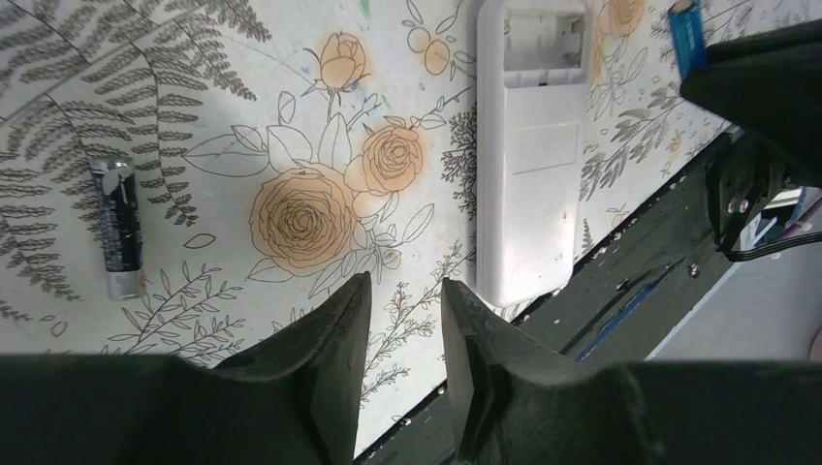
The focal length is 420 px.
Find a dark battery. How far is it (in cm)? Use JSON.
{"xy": [119, 230], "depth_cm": 11.7}
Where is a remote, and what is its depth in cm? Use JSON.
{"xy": [532, 165], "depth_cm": 17.8}
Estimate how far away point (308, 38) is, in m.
0.136
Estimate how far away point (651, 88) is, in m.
0.232
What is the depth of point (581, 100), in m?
0.182
